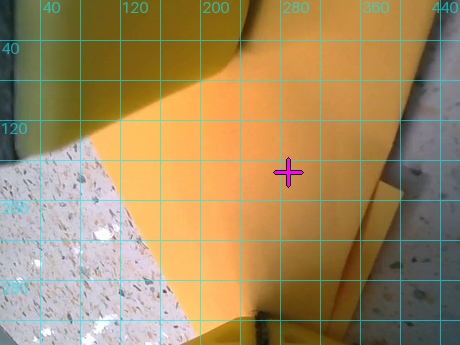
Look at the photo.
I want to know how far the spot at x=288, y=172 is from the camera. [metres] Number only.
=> 0.074
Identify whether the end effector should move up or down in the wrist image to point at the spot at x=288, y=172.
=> up
